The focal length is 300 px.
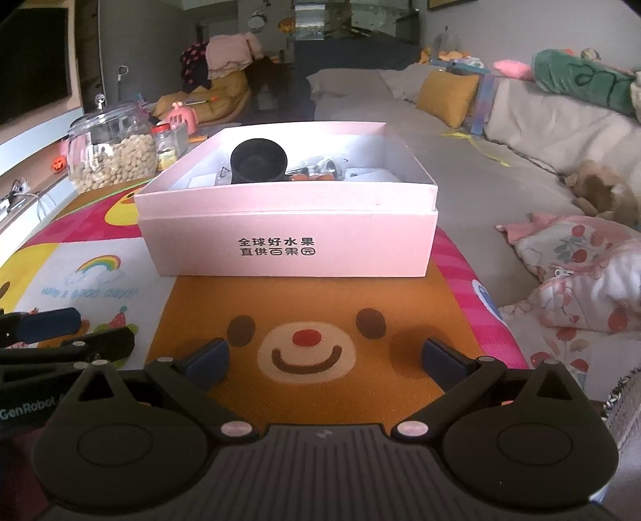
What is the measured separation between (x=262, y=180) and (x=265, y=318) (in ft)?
0.373

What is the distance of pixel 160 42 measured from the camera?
2.776 m

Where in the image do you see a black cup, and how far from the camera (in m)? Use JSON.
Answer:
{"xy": [258, 160], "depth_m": 0.231}

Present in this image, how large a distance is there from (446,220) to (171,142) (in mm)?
803

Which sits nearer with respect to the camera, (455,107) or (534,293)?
(534,293)

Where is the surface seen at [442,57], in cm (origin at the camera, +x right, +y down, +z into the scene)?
(67.5, -122.4, 129.7)

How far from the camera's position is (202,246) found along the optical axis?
0.185 meters

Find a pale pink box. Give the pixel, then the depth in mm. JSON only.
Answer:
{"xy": [288, 237], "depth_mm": 179}

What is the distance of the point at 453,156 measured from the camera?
2.175 feet

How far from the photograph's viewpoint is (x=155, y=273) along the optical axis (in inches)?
8.18

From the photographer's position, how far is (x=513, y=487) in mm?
34

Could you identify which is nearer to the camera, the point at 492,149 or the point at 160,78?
the point at 492,149

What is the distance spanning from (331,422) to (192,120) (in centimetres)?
135.6

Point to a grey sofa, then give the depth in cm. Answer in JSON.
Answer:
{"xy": [444, 167], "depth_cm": 59.6}

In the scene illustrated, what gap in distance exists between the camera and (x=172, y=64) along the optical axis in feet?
10.621

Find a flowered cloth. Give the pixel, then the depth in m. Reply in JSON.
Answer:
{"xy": [581, 277], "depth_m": 0.195}

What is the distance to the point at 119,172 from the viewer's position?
569 millimetres

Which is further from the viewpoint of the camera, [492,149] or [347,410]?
[492,149]

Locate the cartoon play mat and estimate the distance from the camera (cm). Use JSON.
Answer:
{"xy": [321, 313], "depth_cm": 17.5}

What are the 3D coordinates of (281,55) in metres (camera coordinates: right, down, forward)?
(-0.617, -3.041, 3.418)

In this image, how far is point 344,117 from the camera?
1145 millimetres
